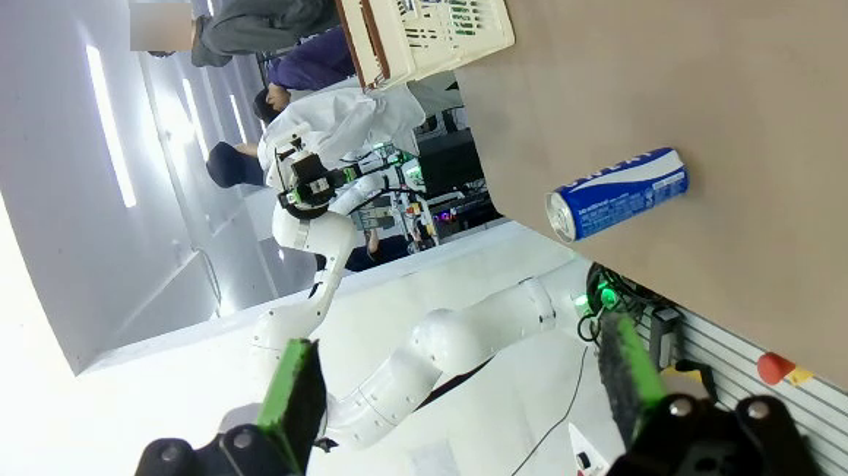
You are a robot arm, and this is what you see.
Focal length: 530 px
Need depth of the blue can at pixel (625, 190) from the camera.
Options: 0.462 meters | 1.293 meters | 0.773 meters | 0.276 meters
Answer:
0.462 meters
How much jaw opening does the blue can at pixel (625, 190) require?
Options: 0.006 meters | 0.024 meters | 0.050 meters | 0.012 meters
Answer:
0.050 meters
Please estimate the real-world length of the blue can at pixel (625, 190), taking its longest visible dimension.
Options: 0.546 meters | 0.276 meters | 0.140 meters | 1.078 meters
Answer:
0.140 meters
